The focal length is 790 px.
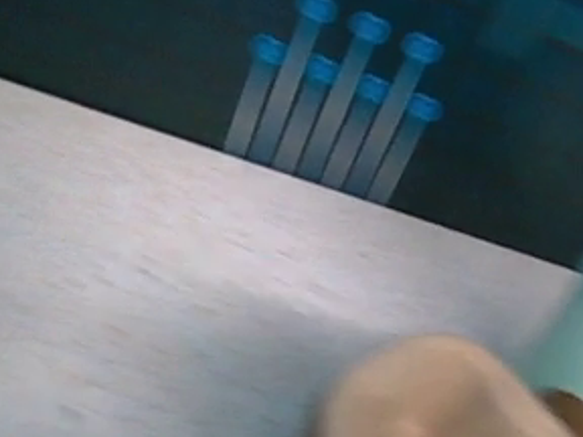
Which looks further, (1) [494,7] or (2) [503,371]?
(1) [494,7]

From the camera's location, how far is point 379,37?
20.33 inches

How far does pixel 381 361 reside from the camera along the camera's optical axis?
305 millimetres

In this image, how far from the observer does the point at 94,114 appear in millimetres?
557

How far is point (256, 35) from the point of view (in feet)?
1.718

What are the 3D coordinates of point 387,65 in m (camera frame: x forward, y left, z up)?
(0.527, -0.065, 0.102)

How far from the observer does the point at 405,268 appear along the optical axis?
54.0cm

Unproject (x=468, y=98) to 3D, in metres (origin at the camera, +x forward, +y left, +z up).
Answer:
(0.535, -0.122, 0.082)

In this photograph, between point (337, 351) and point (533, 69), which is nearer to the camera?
point (337, 351)

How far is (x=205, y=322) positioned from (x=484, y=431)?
18.1cm

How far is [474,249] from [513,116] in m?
0.106

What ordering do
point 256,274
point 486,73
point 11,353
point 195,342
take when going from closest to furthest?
point 11,353 < point 195,342 < point 256,274 < point 486,73

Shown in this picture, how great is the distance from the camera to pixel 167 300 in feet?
1.468

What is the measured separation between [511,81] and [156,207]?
0.813 ft

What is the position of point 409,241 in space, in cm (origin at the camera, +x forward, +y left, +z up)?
(56.7, -8.6, -1.7)

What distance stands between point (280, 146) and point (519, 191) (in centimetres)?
17.9

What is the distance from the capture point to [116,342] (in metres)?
0.412

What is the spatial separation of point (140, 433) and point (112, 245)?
0.422 ft

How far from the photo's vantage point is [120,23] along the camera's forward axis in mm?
528

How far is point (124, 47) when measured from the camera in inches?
21.17

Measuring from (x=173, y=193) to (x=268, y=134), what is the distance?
0.087 m

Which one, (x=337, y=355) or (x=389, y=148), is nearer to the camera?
(x=337, y=355)

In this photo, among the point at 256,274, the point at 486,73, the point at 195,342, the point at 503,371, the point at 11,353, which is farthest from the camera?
the point at 486,73
